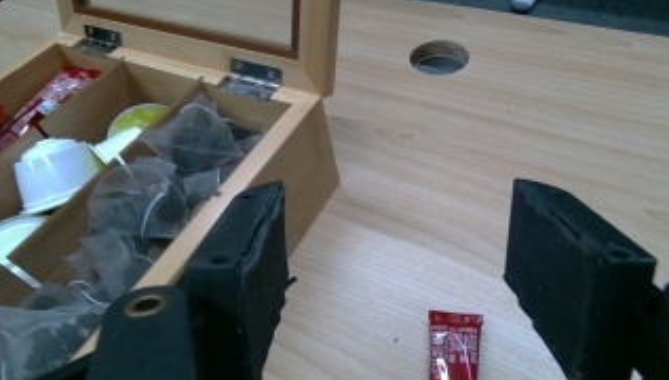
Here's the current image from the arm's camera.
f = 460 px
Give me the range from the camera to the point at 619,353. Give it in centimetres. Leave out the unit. 7.0
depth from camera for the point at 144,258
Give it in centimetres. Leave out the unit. 22.7
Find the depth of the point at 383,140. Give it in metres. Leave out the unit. 0.330
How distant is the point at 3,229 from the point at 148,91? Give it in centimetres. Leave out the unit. 12.2
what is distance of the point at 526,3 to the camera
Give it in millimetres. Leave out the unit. 1522
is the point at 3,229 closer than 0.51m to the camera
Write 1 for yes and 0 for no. 1
